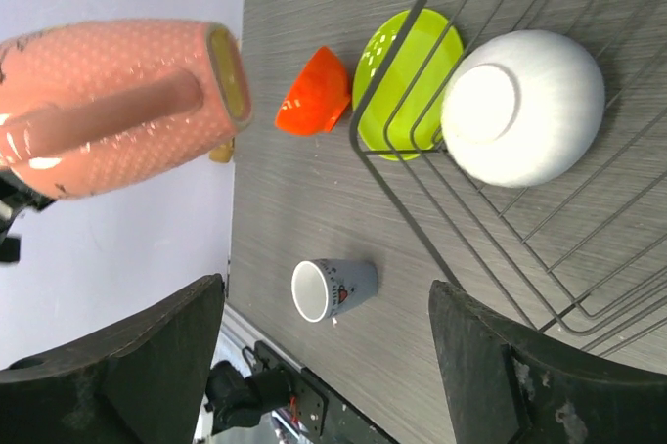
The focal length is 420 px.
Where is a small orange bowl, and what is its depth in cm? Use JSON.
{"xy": [316, 102], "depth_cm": 46.9}
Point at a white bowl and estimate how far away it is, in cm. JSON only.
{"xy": [526, 90], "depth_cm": 27.7}
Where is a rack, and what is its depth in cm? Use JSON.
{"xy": [604, 249], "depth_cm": 32.0}
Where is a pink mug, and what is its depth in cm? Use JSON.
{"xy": [111, 98], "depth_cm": 17.5}
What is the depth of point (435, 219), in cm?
44.2
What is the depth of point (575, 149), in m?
0.286
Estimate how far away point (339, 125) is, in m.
0.545
